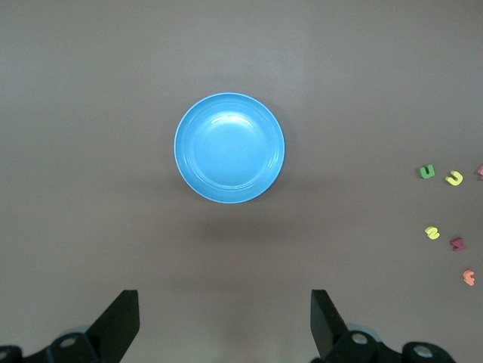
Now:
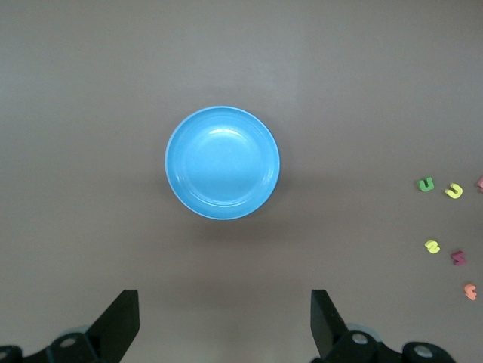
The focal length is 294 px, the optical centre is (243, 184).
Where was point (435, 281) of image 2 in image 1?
[434, 267]
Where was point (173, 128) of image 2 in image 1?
[182, 114]
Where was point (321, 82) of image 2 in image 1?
[325, 70]
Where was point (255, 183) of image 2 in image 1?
[260, 168]
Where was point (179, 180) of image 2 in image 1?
[187, 164]
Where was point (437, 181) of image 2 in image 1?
[438, 168]
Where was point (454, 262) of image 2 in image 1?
[453, 248]
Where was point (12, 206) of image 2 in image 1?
[26, 188]
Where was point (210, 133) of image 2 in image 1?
[217, 119]
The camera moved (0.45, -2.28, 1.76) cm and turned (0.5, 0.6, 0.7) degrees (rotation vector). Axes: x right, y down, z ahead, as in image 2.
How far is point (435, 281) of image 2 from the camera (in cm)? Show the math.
Same point in image 1: (434, 267)
Lens distortion: small
With the camera's turn undone = (434, 267) rotated by (-0.5, -0.6, -0.7) degrees = (431, 267)
Parallax in y = 267 - 281 = -14 px
Pixels from centre = 267 - 184 = 83 px
Depth = (focal length * move down - pixels from centre * move ahead) / parallax = (294 * (-2.28) - 83 * 1.76) / (-14) = (-670.32 - 146.08) / (-14) = -816.4 / (-14) = 58.3 cm
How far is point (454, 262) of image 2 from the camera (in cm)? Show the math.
Same point in image 1: (453, 248)
Lens distortion: small
With the camera's turn undone = (453, 248) rotated by (-0.5, -0.6, -0.7) degrees = (450, 248)
Parallax in y = 248 - 262 = -14 px
Pixels from centre = 248 - 184 = 64 px
Depth = (focal length * move down - pixels from centre * move ahead) / parallax = (294 * (-2.28) - 64 * 1.76) / (-14) = (-670.32 - 112.64) / (-14) = -782.96 / (-14) = 55.9 cm
